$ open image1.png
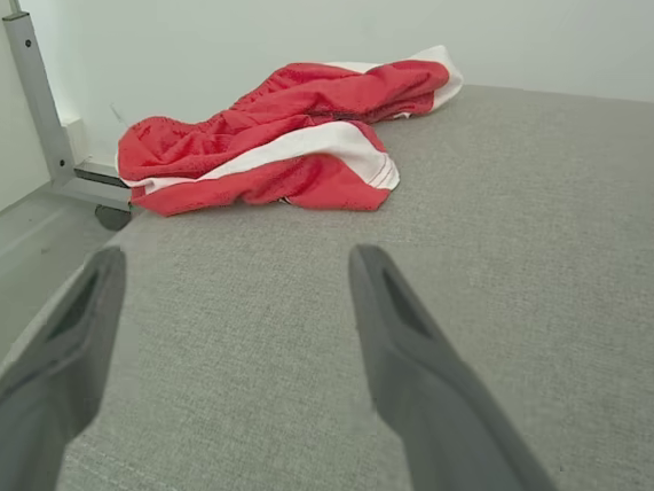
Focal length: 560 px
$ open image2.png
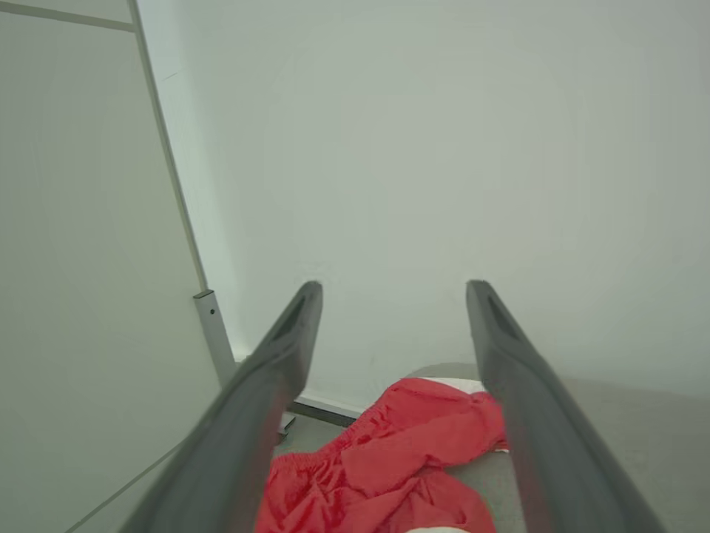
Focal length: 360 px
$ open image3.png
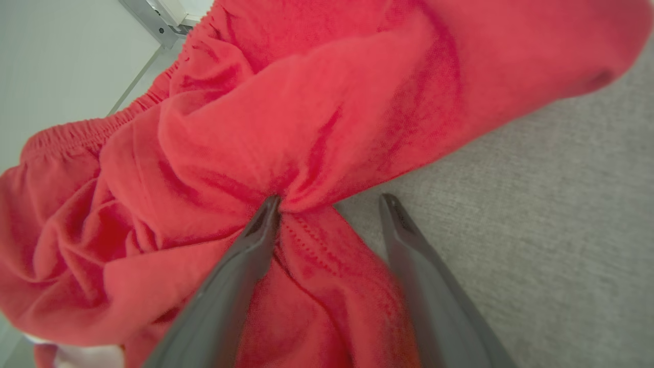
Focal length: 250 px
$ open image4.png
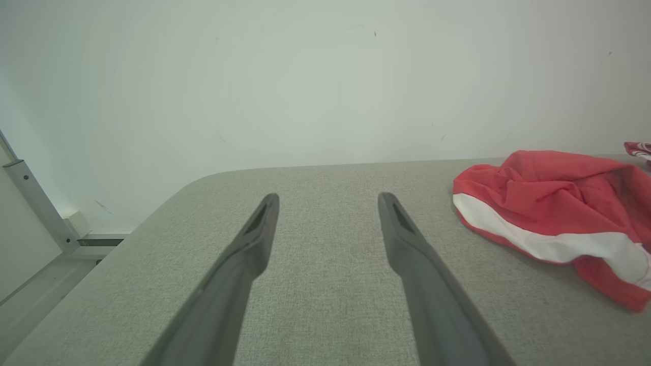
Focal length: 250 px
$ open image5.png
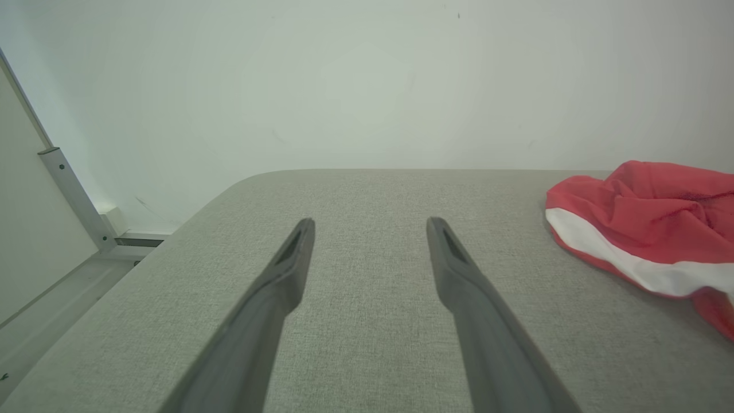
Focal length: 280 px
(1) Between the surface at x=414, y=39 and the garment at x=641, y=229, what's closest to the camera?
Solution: the garment at x=641, y=229
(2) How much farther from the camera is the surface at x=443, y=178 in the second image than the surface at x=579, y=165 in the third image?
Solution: 52.3 cm
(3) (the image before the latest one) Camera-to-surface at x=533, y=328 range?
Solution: 19.7 cm
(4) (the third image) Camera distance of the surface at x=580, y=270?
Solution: 6.6 cm
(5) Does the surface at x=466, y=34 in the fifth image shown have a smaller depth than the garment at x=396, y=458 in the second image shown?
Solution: no
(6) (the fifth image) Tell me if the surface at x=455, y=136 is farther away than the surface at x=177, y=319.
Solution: yes
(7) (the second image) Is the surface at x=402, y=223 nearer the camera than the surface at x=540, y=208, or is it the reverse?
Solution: the surface at x=540, y=208
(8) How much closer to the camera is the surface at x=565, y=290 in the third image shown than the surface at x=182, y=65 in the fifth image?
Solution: 54.1 cm
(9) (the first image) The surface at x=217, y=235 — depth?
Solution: 36.4 cm
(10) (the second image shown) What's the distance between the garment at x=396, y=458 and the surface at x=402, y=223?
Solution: 42.4 cm
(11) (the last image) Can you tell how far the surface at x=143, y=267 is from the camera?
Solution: 31.6 cm
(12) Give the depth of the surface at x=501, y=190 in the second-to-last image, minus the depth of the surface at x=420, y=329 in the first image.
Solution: 20.9 cm
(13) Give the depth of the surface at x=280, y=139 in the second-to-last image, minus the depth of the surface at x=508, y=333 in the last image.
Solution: 59.4 cm
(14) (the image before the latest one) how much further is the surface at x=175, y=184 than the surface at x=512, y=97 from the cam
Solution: 13.6 cm
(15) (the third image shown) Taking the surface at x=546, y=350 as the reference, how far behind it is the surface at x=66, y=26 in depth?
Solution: 38.5 cm
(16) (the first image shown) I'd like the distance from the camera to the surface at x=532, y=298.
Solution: 30.6 cm
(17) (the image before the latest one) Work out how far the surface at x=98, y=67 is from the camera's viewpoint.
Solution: 59.0 cm
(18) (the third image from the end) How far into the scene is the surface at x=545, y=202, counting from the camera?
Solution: 7.5 cm
